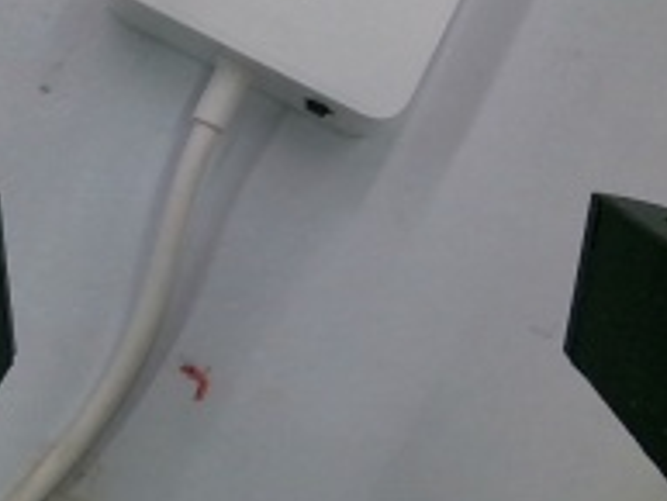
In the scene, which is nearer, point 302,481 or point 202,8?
point 202,8

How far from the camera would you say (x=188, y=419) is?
21.3 centimetres

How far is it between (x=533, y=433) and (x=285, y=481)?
0.07 meters

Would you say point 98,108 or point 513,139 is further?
point 513,139

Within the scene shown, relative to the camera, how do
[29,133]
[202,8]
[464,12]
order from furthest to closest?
1. [464,12]
2. [29,133]
3. [202,8]

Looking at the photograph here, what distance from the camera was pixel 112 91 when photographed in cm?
20.7

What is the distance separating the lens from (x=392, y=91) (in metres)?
0.19

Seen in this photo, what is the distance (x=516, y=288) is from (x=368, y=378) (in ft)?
0.17

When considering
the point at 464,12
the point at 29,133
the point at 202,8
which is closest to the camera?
the point at 202,8

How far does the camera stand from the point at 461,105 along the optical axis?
225 millimetres

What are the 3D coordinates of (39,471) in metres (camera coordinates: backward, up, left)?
(-0.203, -0.063, 0.083)

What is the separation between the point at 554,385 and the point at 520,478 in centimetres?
2.9

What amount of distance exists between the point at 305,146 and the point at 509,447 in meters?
0.11

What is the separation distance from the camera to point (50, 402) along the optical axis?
0.21 metres

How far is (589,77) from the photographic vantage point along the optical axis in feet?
0.76

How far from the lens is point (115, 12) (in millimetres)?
199

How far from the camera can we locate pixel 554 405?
0.23 meters

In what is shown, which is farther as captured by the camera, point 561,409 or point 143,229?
point 561,409

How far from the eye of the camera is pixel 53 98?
204 millimetres

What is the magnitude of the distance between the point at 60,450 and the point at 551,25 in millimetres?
187

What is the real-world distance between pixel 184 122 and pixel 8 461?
109 mm

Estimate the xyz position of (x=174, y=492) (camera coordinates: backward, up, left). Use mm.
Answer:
(-213, -70, 46)

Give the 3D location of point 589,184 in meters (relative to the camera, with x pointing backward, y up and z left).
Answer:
(-0.232, 0.019, -0.074)
